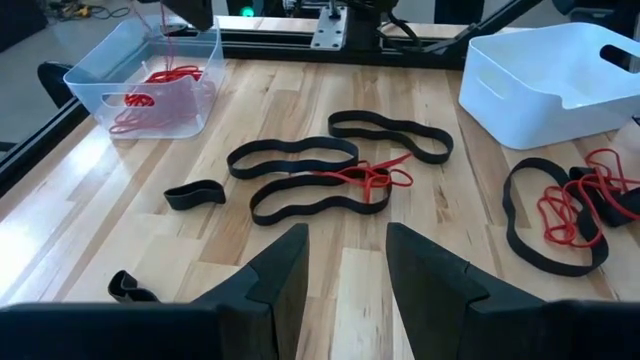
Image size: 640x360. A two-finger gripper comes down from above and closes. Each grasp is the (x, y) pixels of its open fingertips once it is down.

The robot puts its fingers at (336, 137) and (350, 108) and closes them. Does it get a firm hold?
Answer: No

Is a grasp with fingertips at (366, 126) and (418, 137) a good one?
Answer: No

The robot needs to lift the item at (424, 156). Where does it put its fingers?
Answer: [[386, 148], [397, 117]]

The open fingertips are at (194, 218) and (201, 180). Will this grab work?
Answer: Yes

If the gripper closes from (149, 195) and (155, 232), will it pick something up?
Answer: No

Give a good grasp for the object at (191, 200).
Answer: [[201, 177], [202, 220]]

